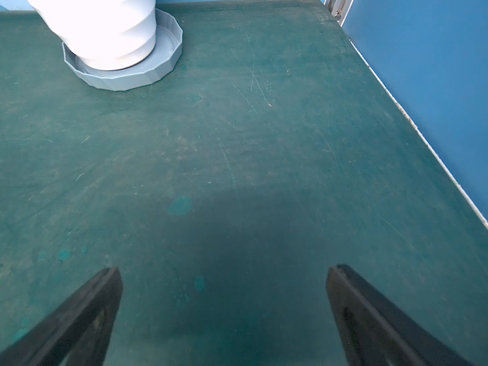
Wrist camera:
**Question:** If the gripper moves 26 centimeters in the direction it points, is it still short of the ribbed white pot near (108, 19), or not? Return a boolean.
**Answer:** false

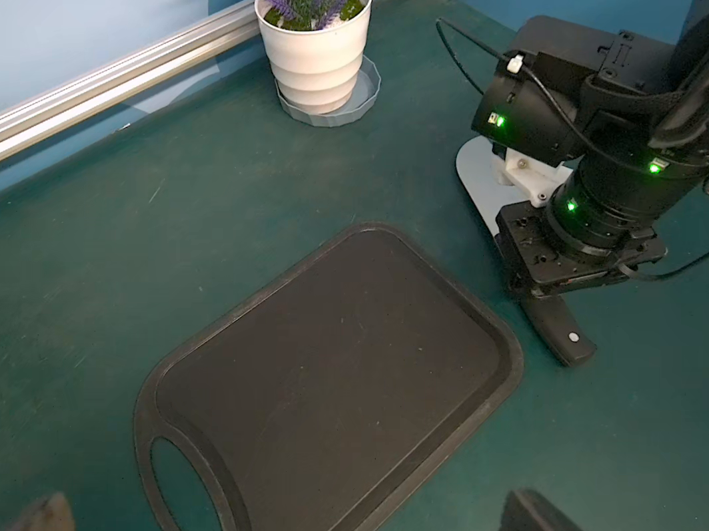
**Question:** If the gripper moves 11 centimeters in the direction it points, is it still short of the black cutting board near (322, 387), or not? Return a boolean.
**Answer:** true

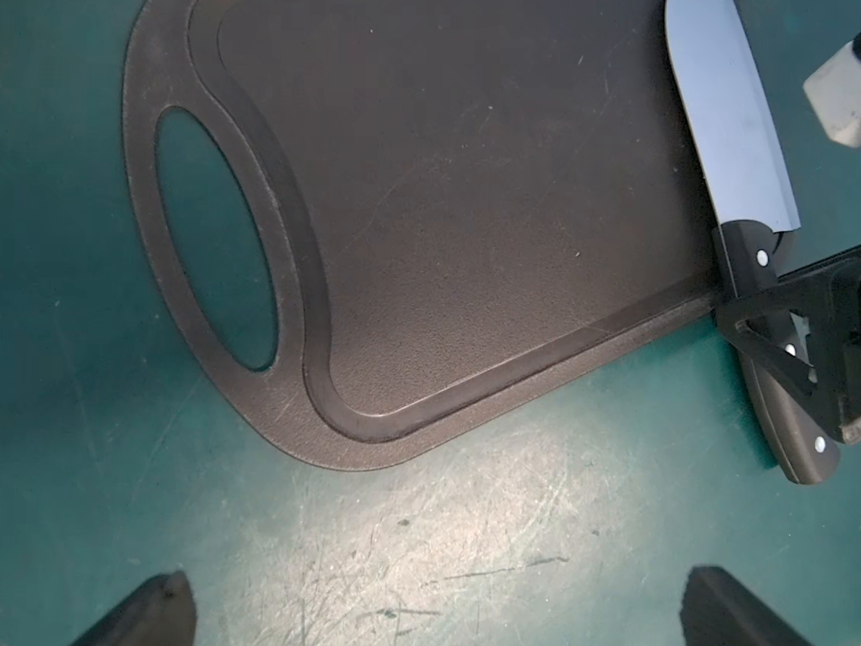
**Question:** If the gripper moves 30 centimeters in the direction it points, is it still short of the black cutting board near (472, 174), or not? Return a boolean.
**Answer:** false

